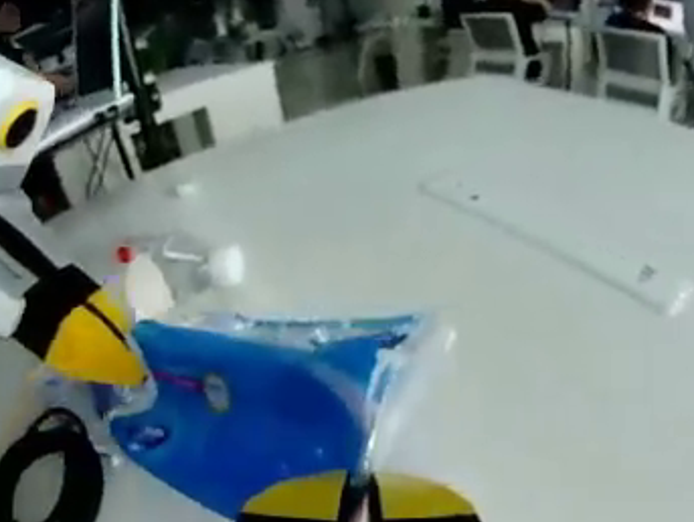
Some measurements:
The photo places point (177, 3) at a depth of 376.4 centimetres.
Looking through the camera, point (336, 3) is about 422.6 centimetres away.
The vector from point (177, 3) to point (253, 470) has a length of 496.2 centimetres.
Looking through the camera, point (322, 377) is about 14.5 centimetres away.
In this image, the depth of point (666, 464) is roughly 16.5 centimetres.
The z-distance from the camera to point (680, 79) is 178.6 centimetres.
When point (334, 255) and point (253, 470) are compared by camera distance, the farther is point (334, 255).
